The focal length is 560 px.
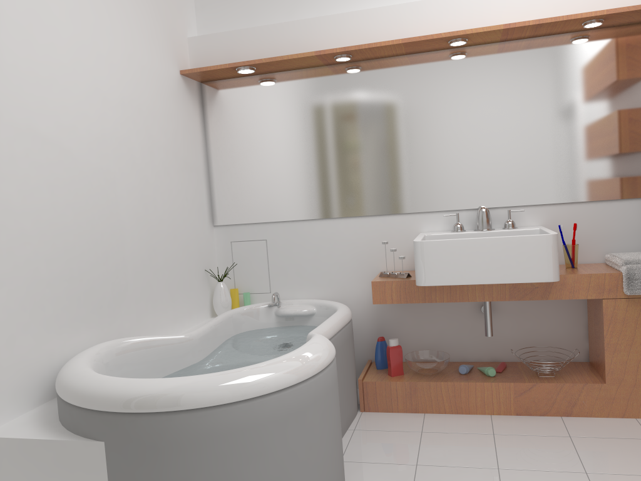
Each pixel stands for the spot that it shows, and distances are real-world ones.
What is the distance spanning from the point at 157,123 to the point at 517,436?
235cm

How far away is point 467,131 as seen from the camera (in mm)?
3068

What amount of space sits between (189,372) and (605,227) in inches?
88.6

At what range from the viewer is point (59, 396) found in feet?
6.03

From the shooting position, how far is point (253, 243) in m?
3.44

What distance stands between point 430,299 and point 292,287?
0.92m

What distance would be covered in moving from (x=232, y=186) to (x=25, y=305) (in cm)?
165

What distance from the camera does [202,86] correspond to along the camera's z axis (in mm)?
3423

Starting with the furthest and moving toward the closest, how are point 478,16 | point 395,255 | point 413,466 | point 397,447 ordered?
1. point 395,255
2. point 478,16
3. point 397,447
4. point 413,466

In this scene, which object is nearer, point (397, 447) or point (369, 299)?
point (397, 447)

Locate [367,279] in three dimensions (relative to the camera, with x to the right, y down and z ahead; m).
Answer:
(0.28, 0.23, 3.29)

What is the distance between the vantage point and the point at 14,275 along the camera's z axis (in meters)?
1.92

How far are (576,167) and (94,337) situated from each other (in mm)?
2518

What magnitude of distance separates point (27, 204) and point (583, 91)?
2.68m

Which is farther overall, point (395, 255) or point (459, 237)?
point (395, 255)

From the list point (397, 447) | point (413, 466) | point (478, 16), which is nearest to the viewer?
point (413, 466)

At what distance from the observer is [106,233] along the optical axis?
2.44 metres

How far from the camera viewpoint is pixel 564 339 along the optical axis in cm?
305

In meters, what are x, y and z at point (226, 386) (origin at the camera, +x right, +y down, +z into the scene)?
(-0.28, 0.43, 1.64)

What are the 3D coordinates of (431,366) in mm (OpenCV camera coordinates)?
(586, 666, 2930)

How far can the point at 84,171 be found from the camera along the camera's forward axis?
91.1 inches

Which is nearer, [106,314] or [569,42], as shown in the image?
[106,314]

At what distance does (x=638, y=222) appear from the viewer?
2908 millimetres
